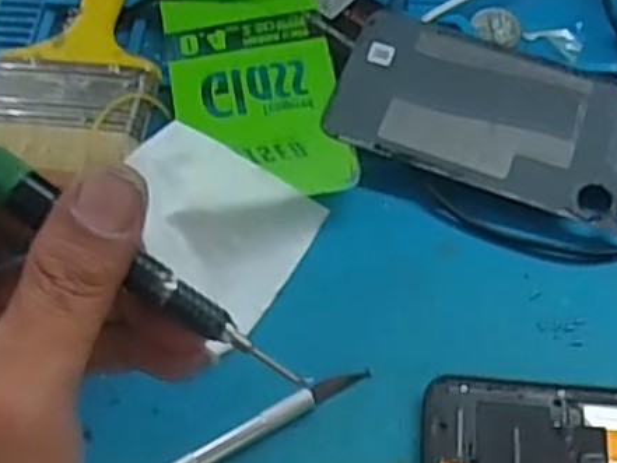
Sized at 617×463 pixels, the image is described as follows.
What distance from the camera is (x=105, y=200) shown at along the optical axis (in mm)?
230

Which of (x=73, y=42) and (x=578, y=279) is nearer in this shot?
(x=578, y=279)

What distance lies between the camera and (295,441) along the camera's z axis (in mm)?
321

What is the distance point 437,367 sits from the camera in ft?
1.093

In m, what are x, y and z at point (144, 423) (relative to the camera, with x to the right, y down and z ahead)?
(-0.061, 0.072, 0.328)

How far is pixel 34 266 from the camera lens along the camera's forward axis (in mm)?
225

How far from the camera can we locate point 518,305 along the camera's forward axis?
1.141ft

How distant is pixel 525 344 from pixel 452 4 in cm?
16.9

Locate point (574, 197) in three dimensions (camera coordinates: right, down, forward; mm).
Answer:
(108, -14, 358)

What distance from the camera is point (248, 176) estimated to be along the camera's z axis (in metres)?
0.358

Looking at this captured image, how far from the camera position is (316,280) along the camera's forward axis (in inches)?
13.96

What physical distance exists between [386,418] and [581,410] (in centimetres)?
7.0

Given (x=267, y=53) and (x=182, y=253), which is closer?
(x=182, y=253)

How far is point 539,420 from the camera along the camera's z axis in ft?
1.031

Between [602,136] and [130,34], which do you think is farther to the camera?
[130,34]

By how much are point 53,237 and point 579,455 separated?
196 millimetres

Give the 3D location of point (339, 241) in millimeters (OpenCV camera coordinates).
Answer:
(13, 4, 362)

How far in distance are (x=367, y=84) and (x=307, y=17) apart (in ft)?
0.162

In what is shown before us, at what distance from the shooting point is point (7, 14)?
0.435m

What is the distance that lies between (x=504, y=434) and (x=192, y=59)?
209 mm

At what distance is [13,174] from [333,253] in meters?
0.151
